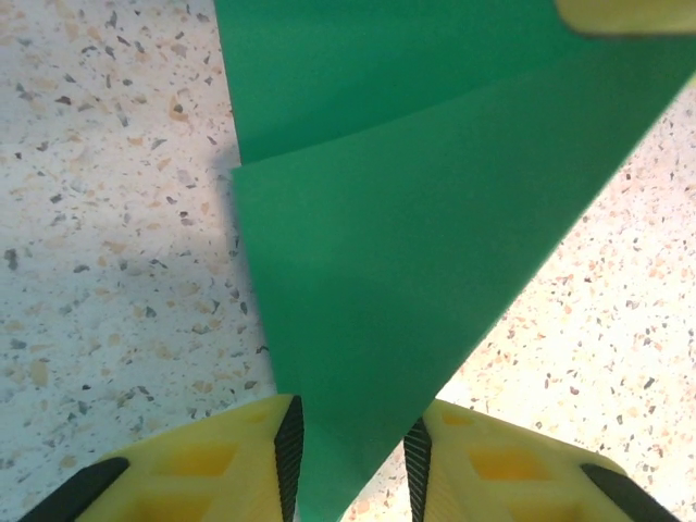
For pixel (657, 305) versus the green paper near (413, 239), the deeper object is pixel (657, 305).
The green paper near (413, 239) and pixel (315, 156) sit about 1.2 inches from each other.
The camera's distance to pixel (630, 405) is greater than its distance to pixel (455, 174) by 2.1 inches.
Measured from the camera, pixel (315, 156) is 4.0 inches away.
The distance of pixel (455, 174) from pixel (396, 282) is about 1.0 inches.
